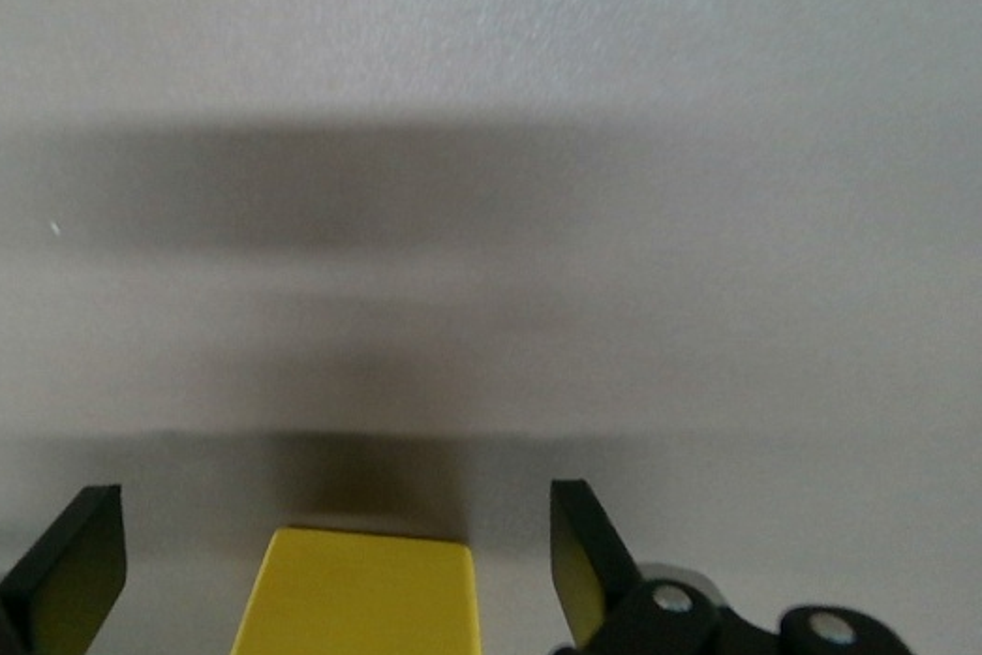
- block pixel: (x=355, y=605)
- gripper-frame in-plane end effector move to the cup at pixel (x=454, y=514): Not visible
